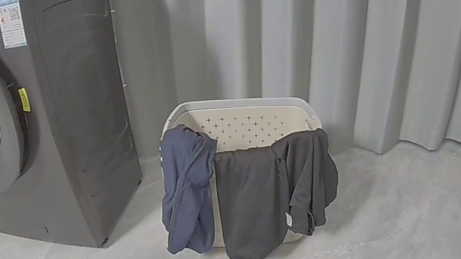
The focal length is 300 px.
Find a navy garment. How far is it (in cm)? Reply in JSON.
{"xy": [187, 152], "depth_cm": 63.0}
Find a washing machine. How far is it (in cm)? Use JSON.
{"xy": [4, 34], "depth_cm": 50.8}
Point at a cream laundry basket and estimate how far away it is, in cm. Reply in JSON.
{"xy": [240, 124], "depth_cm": 91.5}
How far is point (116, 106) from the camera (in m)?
0.92
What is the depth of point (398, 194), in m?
1.01
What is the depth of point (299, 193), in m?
0.67
